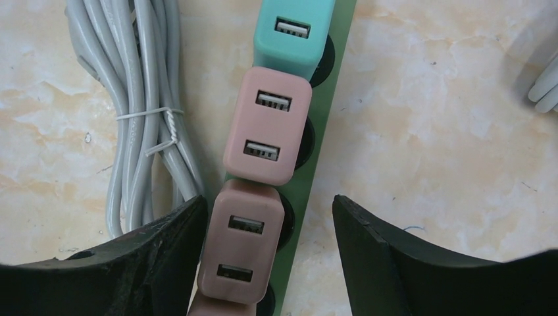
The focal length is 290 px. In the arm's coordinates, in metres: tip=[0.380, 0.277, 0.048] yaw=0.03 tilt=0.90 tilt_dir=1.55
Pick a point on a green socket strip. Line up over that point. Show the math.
Green socket strip: pixel (295, 190)
Where the gripper would land: (271, 199)
Offset right in the picture ≈ 0.012 m
Offset up in the picture ≈ 0.005 m
Picture right, in the arm's axes = (cos(yaw), sin(yaw)) = (cos(0.03), sin(0.03)) = (1.000, 0.030)
Picture up, in the arm's axes = (-sin(yaw), cos(yaw)) = (-0.030, 1.000)
Move = offset right × picture right + offset up × picture up = 0.012 × (1.000, 0.030) + 0.005 × (-0.030, 1.000) = (0.012, 0.005) m
New position = tip + move = (0.380, 0.277) + (0.012, 0.005) = (0.392, 0.282) m
Length of the move = √(0.012² + 0.005²) = 0.013 m
Lined up before moving (within 0.02 m)? 0.013 < 0.02, so yes
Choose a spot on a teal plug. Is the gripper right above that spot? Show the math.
Teal plug: pixel (293, 20)
Where the gripper would land: (271, 199)
Offset right in the picture ≈ 0.004 m
Offset up in the picture ≈ 0.068 m
Picture right, in the arm's axes = (cos(yaw), sin(yaw)) = (cos(0.03), sin(0.03)) = (1.000, 0.030)
Picture up, in the arm's axes = (-sin(yaw), cos(yaw)) = (-0.030, 1.000)
Move = offset right × picture right + offset up × picture up = 0.004 × (1.000, 0.030) + 0.068 × (-0.030, 1.000) = (0.002, 0.068) m
New position = tip + move = (0.380, 0.277) + (0.002, 0.068) = (0.382, 0.345) m
Length of the move = √(0.002² + 0.068²) = 0.068 m
Lined up (within 0.02 m)? 0.068 ≥ 0.02, so no
